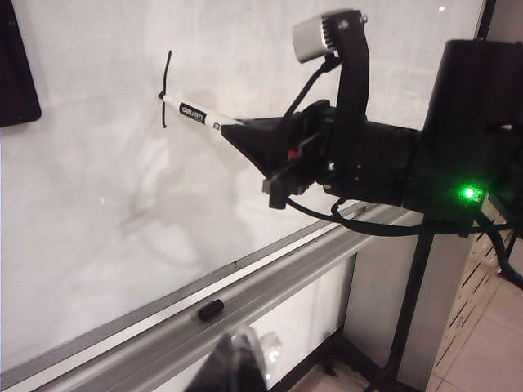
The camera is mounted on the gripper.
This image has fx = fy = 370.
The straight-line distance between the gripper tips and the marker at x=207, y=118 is 26.3cm.
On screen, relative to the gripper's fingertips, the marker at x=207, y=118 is higher.
